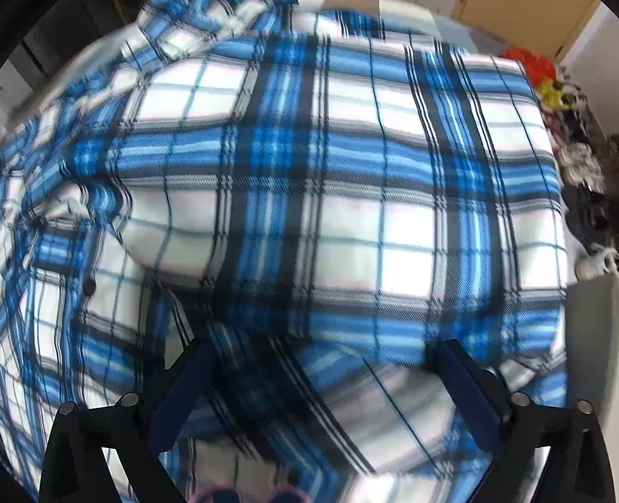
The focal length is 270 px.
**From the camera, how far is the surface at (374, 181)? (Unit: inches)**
The surface at (374, 181) appears at a camera distance of 4.3 inches.

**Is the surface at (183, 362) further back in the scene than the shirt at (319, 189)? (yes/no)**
No.

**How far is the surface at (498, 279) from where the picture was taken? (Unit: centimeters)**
The distance between the lens and the surface at (498, 279) is 9.6 centimeters.

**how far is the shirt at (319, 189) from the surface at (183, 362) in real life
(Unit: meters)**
From the surface at (183, 362) to the shirt at (319, 189) it is 0.086 meters.

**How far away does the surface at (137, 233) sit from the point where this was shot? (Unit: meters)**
The camera is separated from the surface at (137, 233) by 0.106 meters.

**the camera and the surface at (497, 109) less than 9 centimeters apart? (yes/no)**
No.

